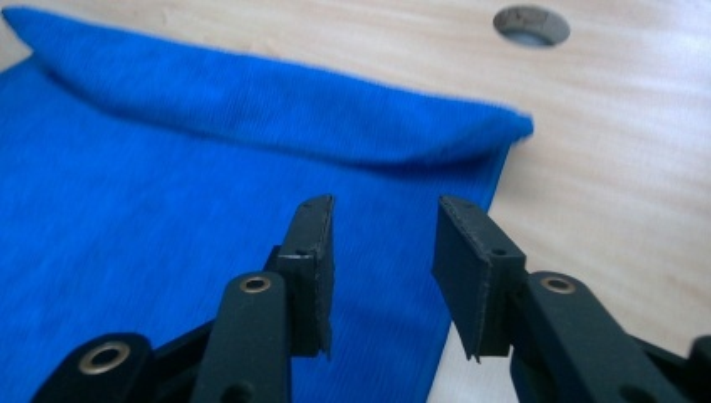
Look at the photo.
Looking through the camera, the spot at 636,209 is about 6.5 in away.
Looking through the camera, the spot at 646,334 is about 5.4 in away.
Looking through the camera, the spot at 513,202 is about 6.7 in away.
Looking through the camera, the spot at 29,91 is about 8.6 in away.
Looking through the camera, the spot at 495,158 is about 7.1 in away.
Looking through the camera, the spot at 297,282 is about 3.0 in away.
